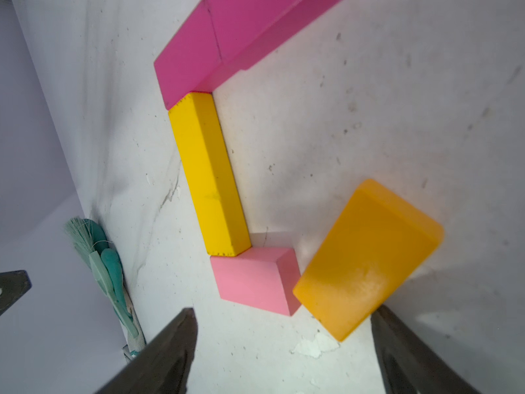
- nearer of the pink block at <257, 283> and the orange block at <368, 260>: The orange block.
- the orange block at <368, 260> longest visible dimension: 6.3 centimeters.
